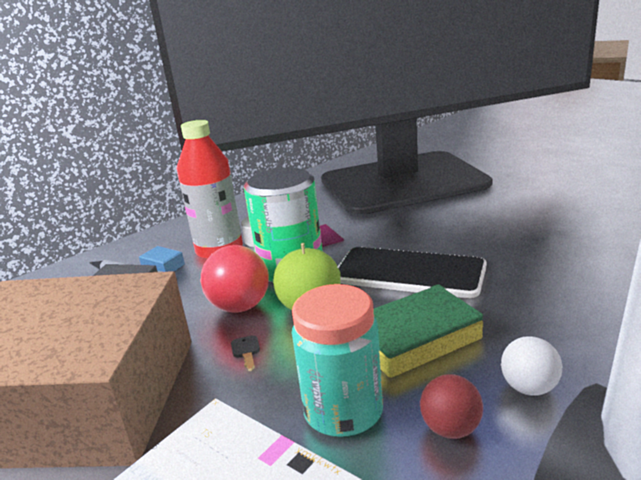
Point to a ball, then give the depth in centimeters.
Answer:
(451, 406), 37.3 centimeters

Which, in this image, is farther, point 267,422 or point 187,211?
point 187,211

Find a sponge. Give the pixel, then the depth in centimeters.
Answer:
(424, 328), 47.0 centimeters

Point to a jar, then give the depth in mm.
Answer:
[338, 359], 369 mm

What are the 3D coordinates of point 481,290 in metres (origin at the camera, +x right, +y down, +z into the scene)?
(0.161, 0.050, 0.561)

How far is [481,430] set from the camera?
1.308 ft

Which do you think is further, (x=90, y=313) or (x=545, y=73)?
(x=545, y=73)

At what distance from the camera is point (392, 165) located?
832 mm

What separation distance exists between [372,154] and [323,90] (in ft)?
0.82

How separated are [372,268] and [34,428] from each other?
1.136ft

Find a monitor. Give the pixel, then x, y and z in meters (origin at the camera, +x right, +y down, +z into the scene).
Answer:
(367,76), at (0.063, -0.220, 0.757)

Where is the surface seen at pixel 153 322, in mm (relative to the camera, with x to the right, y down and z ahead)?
(-131, 65, 442)

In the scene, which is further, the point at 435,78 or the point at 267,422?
the point at 435,78

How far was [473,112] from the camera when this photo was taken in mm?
1154

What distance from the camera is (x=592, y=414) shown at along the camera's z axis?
23.6 centimetres

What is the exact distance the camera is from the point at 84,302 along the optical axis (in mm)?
460

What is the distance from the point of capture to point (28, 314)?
45.3 cm

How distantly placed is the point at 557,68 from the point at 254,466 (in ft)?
2.40

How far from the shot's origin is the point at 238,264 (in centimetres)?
53.3

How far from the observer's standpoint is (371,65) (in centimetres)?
75.2

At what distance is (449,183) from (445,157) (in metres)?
0.12
